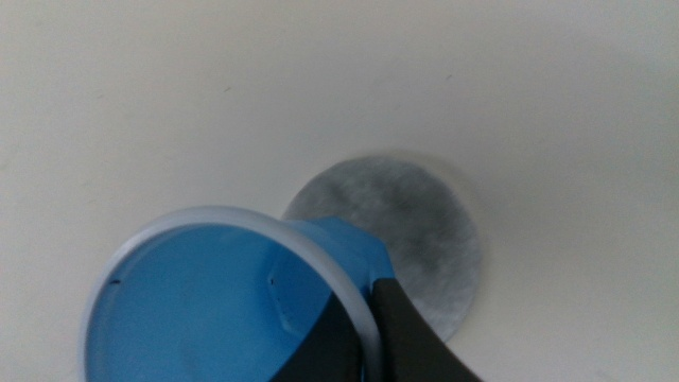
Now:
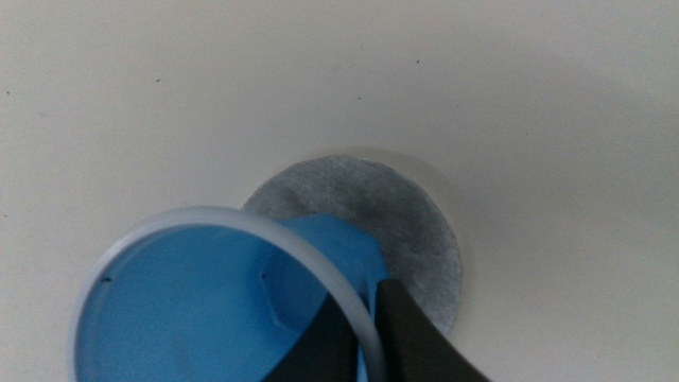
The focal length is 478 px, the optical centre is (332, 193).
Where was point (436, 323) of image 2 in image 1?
[457, 302]
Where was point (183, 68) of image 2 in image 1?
[245, 80]
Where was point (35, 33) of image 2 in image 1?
[121, 48]
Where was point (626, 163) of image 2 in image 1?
[627, 170]
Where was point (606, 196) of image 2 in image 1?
[609, 198]
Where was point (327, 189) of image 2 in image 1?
[366, 185]
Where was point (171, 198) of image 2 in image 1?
[232, 190]
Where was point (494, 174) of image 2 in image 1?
[511, 176]
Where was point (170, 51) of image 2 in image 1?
[234, 66]
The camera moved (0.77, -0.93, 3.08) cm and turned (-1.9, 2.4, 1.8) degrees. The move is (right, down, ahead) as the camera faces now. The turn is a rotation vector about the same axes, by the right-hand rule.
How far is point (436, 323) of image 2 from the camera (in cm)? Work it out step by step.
Match in image 1: (457, 302)
Lens distortion: small
Corrected for the turn = (457, 302) rotated by (1.9, -2.4, -1.8) degrees = (438, 281)
Disparity in y = 281 - 323 = -42 px
Pixels from centre = 281 - 193 = 88 px
Depth = (focal length * move down - pixels from centre * move ahead) / disparity = (478 * (-0.93) - 88 * 3.08) / (-42) = (-444.54 - 271.04) / (-42) = -715.58 / (-42) = 17.0 cm
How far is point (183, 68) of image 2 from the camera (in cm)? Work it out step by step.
Match in image 1: (245, 80)
Lens distortion: small
Corrected for the turn = (245, 80) rotated by (1.9, -2.4, -1.8) degrees = (219, 65)
Disparity in x = 219 - 183 = 36 px
Pixels from centre = 219 - 332 = -113 px
Depth = (focal length * move right - pixels from centre * move ahead) / disparity = (478 * 0.77 - (-113) * 3.08) / 36 = (368.06 - (-348.04)) / 36 = 716.1 / 36 = 19.9 cm
